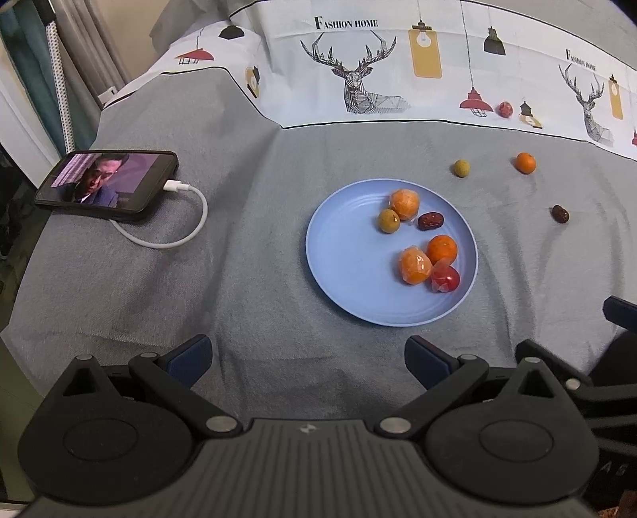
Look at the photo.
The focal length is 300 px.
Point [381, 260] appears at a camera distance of 33 centimeters.
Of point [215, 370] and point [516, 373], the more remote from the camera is point [215, 370].
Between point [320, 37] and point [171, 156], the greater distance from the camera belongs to point [320, 37].
